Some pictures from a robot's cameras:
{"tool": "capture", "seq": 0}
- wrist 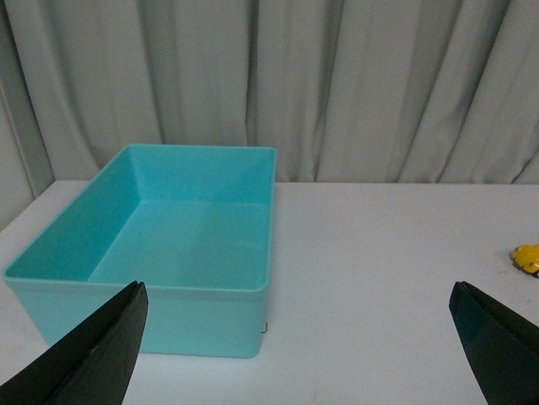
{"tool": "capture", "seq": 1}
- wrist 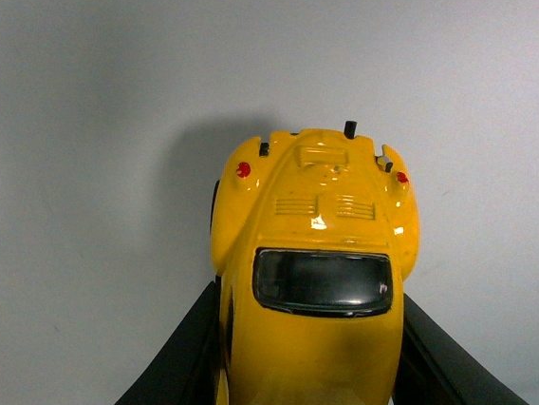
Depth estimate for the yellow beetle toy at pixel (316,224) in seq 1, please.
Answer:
3 inches.
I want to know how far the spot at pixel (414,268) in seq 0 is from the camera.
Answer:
20 inches.
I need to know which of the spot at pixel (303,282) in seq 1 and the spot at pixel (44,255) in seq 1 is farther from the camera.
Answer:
The spot at pixel (44,255) in seq 1.
